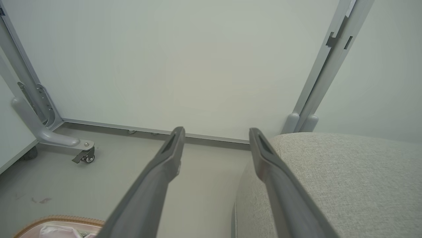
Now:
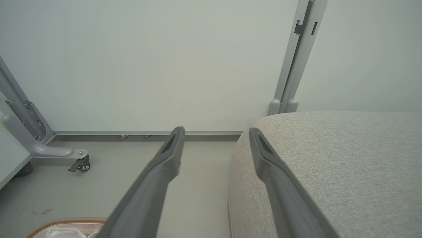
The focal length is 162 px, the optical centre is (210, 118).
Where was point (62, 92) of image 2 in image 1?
[75, 80]
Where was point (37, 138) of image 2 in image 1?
[44, 124]
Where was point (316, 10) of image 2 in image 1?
[353, 23]
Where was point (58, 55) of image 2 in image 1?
[75, 42]
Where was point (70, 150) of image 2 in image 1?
[76, 140]
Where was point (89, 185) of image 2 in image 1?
[91, 178]
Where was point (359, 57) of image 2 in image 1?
[391, 79]
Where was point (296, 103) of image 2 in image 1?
[316, 120]
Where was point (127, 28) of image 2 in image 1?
[149, 22]
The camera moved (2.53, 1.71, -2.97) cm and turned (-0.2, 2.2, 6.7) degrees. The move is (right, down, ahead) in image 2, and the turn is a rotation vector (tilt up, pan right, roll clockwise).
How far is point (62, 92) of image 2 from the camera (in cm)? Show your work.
Match in image 1: (75, 80)
Lens distortion: too large to triangulate
Depth ≈ 57.6 cm
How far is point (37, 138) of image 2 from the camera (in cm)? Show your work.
Match in image 1: (44, 124)
Lens distortion: too large to triangulate
Depth ≈ 62.9 cm
